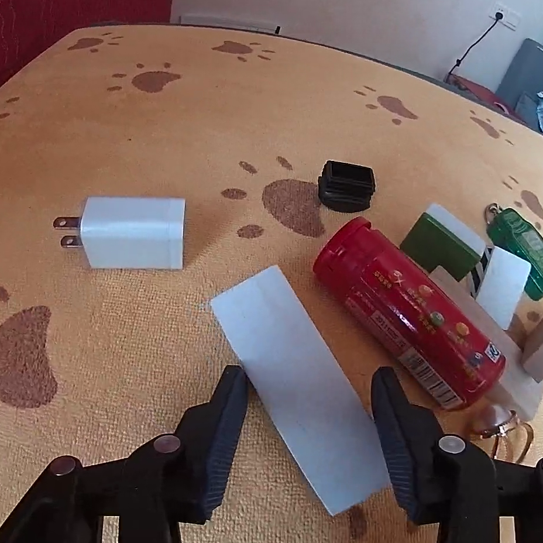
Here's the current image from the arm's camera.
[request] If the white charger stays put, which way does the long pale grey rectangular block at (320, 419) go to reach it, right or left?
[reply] Left
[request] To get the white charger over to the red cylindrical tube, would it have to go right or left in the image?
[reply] Right
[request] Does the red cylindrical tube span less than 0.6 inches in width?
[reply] No
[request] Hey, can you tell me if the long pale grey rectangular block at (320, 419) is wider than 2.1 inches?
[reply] No
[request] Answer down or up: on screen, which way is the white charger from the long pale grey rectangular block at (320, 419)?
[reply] Up
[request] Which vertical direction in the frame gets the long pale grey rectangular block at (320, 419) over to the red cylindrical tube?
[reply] Up
